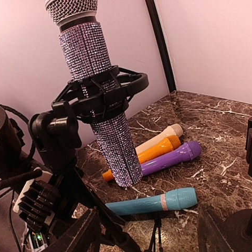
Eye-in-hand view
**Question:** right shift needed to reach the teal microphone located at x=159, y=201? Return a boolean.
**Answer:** True

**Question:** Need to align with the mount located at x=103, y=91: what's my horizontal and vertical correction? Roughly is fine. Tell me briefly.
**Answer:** 38 mm to the left and 51 mm up should do it.

